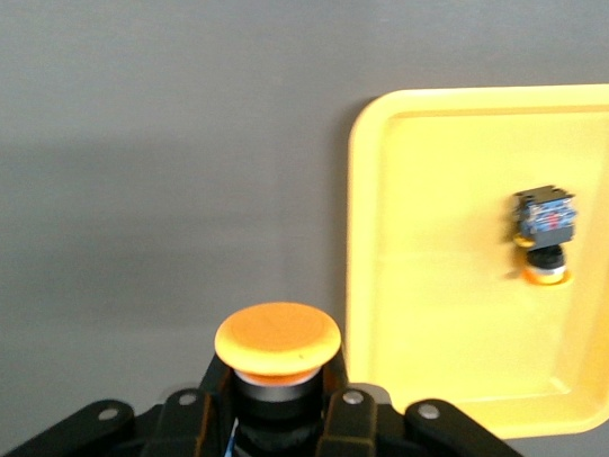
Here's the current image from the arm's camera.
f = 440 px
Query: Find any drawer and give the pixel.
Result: No drawer in view, so I can't say.
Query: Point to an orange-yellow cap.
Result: (277,340)
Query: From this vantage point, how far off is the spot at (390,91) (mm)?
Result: 318 mm
